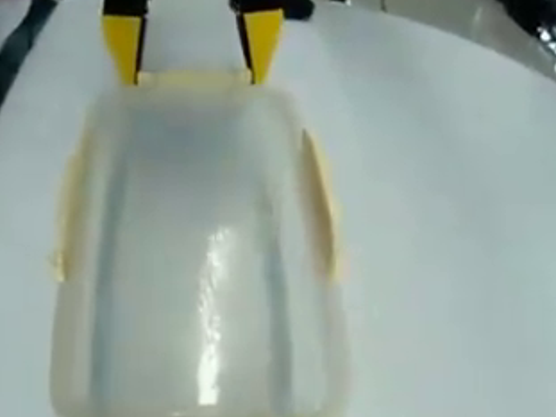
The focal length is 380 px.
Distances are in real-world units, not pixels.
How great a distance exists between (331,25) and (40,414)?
1.595 ft

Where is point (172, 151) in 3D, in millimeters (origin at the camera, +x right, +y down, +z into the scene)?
(-62, -35, 219)

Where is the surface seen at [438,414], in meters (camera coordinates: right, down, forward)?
(0.113, 0.126, 0.207)

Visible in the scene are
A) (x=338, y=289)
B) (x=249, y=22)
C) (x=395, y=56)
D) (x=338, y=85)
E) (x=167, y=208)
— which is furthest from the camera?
(x=395, y=56)

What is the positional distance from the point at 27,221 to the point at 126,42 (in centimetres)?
14.0

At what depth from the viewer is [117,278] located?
0.18 metres

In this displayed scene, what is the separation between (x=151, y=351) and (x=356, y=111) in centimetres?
27.3

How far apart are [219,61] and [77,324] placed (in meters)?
0.27

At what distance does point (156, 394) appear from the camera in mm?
152

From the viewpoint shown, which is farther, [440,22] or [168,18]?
[440,22]

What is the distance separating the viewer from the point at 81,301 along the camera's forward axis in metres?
0.17

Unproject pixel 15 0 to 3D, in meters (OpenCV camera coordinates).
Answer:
(-0.460, -0.428, 0.518)

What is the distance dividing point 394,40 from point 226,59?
24.4 centimetres

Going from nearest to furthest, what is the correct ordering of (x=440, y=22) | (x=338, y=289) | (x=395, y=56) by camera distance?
(x=338, y=289) → (x=395, y=56) → (x=440, y=22)

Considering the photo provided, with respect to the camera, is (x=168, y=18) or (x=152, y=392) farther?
(x=168, y=18)

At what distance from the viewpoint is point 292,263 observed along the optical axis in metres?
0.20

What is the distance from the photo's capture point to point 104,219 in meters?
0.20

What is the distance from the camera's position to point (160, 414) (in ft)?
0.48

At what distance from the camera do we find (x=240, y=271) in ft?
0.64

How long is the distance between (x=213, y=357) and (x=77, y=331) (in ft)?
0.23

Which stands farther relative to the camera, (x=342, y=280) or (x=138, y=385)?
(x=342, y=280)

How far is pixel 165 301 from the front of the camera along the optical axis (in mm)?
179

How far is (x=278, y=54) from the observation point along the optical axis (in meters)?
0.37
